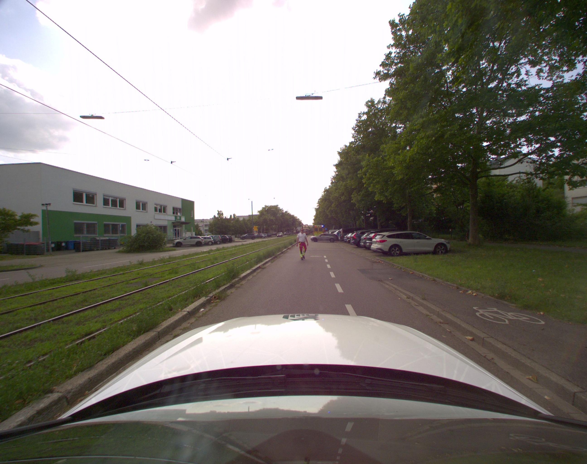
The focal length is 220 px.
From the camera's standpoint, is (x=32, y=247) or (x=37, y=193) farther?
(x=37, y=193)

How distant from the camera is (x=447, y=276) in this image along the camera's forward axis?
21.3 ft

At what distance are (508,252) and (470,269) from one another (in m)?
7.19

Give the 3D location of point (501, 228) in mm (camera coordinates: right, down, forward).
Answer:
(18243, -224, 19615)

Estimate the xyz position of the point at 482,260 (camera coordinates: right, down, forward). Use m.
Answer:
(6.95, 1.11, 8.25)

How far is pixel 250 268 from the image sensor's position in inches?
337

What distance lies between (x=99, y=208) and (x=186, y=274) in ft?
99.8

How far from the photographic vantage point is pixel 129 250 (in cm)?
2276

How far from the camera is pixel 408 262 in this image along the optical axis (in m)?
9.33

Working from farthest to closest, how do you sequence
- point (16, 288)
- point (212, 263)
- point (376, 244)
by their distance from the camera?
point (376, 244)
point (212, 263)
point (16, 288)

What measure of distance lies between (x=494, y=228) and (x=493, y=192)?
3227mm

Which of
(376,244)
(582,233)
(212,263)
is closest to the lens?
(212,263)

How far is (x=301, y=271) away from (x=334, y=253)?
766 centimetres

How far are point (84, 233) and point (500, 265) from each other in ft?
127

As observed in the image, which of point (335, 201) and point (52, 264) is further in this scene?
point (335, 201)

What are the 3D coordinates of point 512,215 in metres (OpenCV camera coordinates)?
(17.85, -1.27, 18.24)

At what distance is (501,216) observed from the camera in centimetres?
1959

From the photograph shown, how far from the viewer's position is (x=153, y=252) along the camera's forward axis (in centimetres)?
2258

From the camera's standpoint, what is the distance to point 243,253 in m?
16.4

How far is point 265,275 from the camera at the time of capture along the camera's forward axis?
7.75 metres

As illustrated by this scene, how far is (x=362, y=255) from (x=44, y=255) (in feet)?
89.7

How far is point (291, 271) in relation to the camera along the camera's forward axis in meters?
8.54

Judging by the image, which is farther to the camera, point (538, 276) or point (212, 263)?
point (212, 263)
